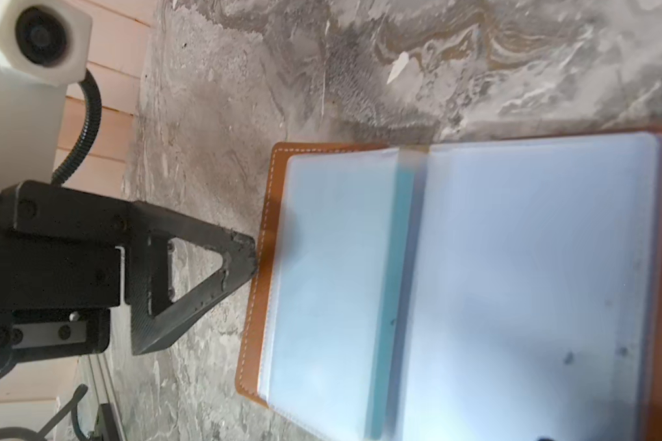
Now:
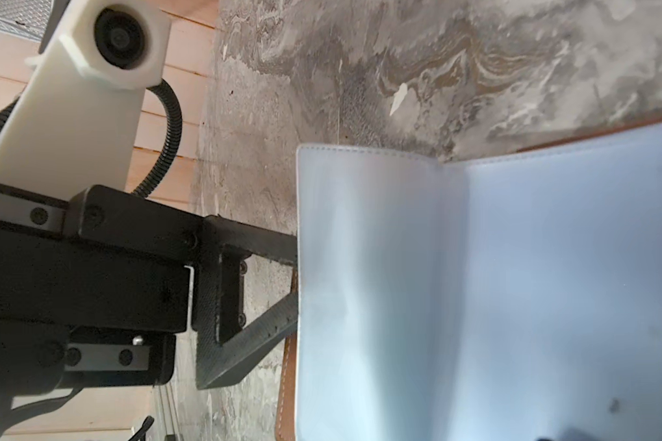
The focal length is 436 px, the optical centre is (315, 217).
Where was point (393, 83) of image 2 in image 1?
[392, 51]
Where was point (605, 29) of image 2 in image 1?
[632, 18]
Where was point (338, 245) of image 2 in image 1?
moved
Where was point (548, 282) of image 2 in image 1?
moved
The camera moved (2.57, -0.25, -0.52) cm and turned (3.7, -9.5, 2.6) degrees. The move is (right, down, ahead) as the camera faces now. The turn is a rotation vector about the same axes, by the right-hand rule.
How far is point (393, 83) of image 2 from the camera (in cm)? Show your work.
Same point in image 1: (392, 51)
Lens distortion: small, but non-square pixels can throw off triangulation
Depth by eye: about 17.9 cm
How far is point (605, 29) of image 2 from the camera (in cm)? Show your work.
Same point in image 1: (632, 18)
Lens distortion: small, but non-square pixels can throw off triangulation
Depth by eye: about 10.1 cm
